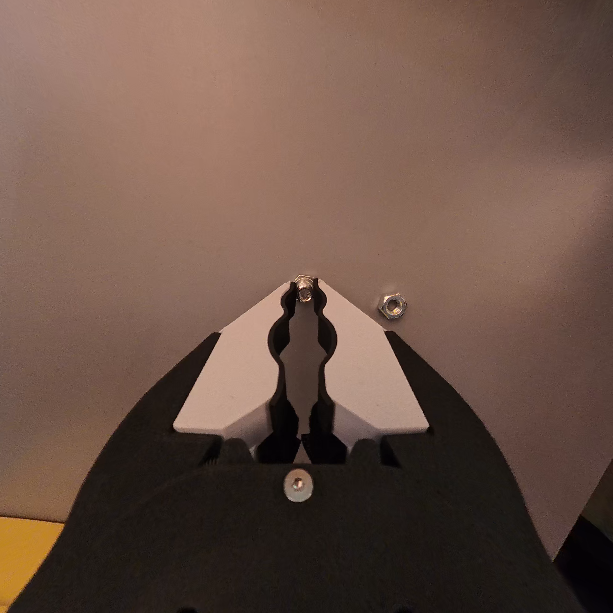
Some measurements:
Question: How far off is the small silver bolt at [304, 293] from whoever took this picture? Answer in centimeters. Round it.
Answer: Roughly 17 centimeters

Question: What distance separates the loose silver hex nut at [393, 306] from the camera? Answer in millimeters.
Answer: Roughly 184 millimeters

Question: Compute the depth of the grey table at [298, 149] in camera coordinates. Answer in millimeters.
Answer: Roughly 160 millimeters

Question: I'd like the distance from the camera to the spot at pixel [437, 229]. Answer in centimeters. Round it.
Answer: Roughly 17 centimeters

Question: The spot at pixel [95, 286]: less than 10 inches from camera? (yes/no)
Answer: Yes

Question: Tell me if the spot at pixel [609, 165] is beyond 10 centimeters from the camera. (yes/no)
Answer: Yes

